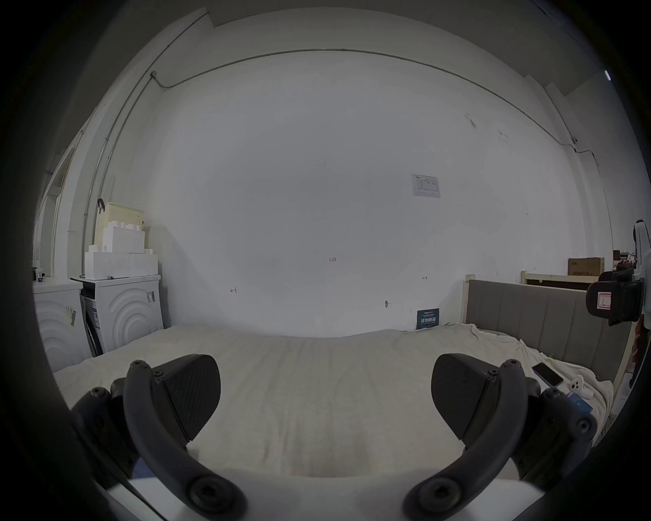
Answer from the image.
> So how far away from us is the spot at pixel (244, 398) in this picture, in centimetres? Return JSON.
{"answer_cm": 46.7}
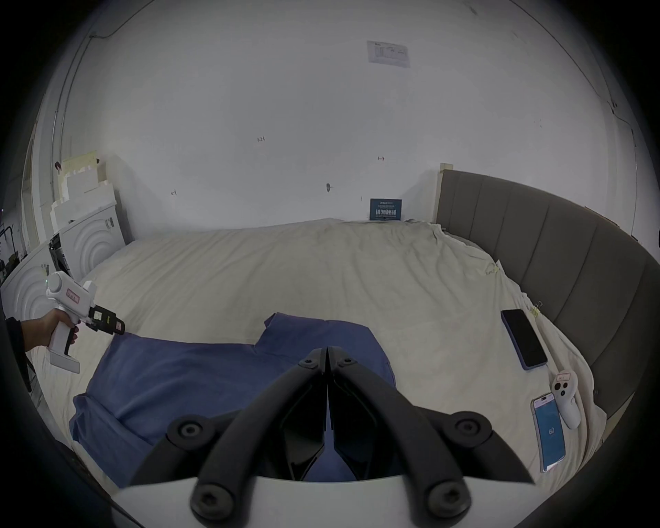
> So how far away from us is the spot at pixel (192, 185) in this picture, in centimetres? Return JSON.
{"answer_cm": 91.2}
